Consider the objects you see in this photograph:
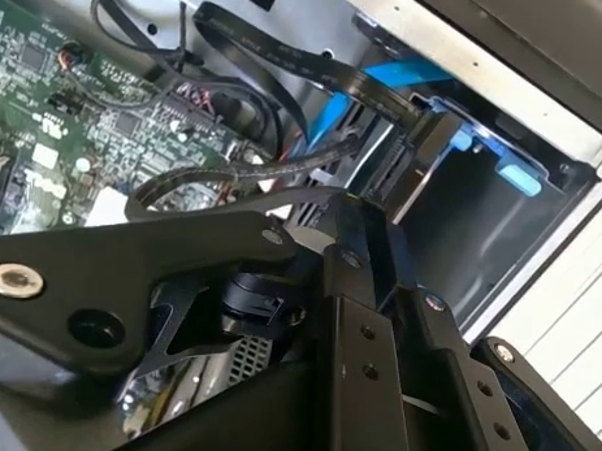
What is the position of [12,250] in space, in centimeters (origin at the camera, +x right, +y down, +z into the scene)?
(-4.1, 0.4, 7.7)

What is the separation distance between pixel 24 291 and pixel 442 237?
0.718 feet

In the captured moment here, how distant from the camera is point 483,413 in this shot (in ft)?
0.274

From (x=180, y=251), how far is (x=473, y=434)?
0.060 m

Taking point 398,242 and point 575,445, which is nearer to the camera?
point 575,445

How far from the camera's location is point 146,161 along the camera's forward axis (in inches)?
13.07

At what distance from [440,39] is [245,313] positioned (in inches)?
3.90

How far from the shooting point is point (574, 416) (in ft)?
0.331

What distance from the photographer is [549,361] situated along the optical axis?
1.291ft

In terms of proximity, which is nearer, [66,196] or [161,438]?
[161,438]

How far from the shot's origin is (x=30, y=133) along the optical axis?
330 mm

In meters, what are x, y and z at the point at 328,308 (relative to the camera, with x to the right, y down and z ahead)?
(0.005, 0.016, 0.097)

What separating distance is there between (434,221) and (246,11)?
0.143m

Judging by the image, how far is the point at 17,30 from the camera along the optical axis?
1.011ft

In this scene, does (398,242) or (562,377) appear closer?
(398,242)

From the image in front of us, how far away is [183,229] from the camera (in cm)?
10.1

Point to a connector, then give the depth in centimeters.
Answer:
(421, 115), 14.0 centimeters

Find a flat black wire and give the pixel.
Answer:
(269,51)

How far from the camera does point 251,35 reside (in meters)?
0.174
